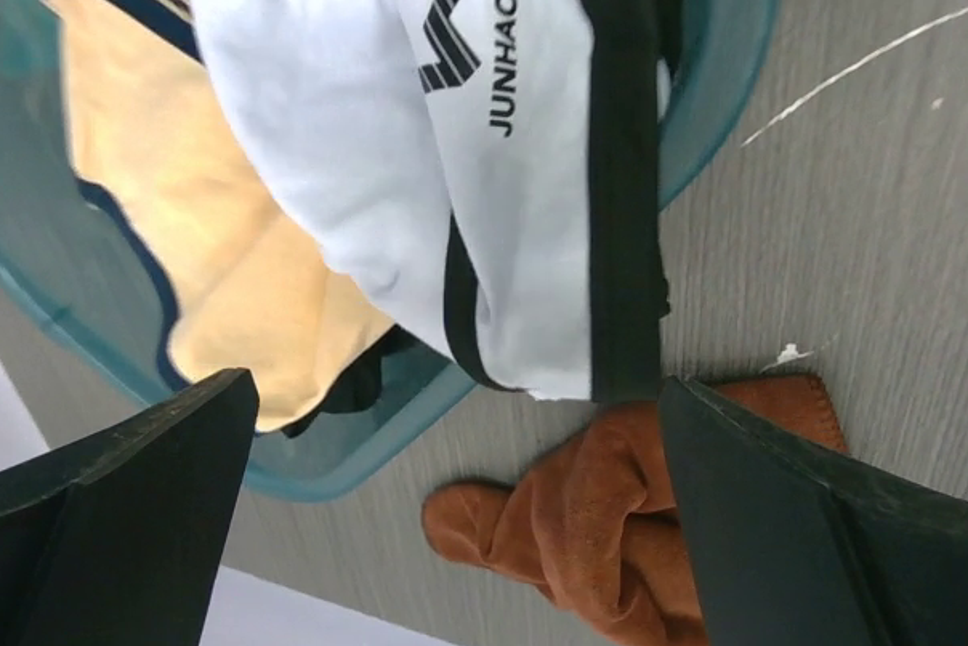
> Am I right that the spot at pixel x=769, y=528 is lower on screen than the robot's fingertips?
Yes.
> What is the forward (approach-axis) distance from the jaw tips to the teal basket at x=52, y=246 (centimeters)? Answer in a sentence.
In the pointing direction, the distance still to close between the jaws and the teal basket at x=52, y=246 is 17.7 centimeters.
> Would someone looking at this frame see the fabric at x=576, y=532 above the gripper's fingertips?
No.
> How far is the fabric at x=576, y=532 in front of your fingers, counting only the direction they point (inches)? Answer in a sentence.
The along-axis distance from the fingertips to the fabric at x=576, y=532 works out to 1.8 inches.
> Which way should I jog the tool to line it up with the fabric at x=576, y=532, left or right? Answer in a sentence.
Relative to my fingers, the fabric at x=576, y=532 is on my right.
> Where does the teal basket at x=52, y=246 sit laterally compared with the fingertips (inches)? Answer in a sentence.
With respect to the gripper tips, the lateral displacement of the teal basket at x=52, y=246 is 8.5 inches to the left.
